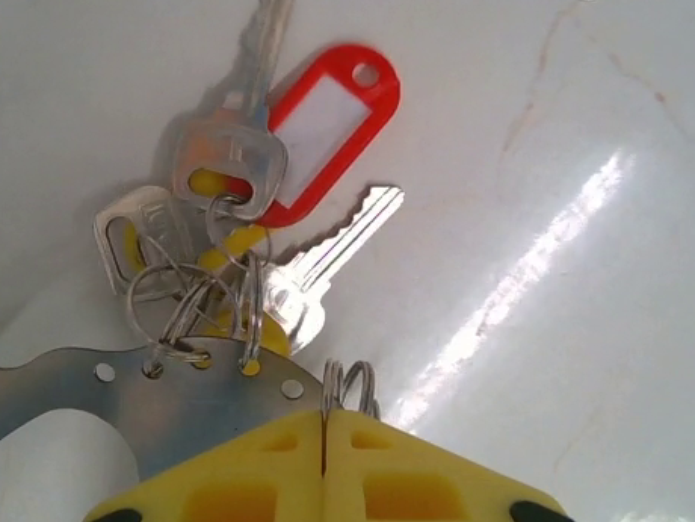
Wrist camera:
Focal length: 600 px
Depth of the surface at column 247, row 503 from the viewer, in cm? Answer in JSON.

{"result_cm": 7.5}

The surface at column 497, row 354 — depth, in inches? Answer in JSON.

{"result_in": 6.3}

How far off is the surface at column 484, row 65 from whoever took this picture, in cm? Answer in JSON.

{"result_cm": 14.1}

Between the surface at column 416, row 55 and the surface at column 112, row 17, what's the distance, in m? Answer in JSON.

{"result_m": 0.069}

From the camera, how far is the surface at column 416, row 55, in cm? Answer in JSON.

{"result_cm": 13.7}

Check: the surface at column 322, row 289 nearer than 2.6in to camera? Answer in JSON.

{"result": false}

